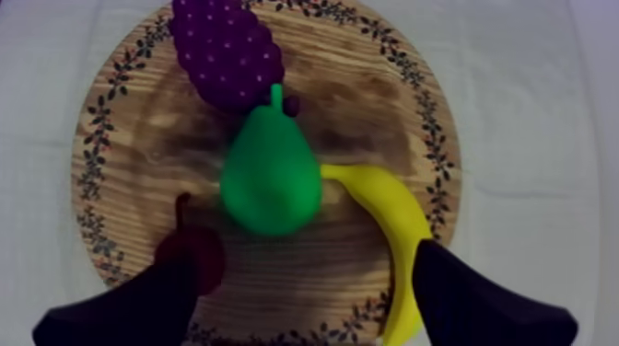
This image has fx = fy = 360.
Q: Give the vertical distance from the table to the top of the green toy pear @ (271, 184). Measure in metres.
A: 0.049
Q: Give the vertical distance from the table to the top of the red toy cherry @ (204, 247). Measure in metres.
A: 0.040
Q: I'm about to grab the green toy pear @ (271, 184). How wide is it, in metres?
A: 0.059
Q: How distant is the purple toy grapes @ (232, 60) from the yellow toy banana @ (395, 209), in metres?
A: 0.146
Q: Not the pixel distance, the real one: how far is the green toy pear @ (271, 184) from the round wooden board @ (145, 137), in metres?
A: 0.105
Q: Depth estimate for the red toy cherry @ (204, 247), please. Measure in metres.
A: 0.204
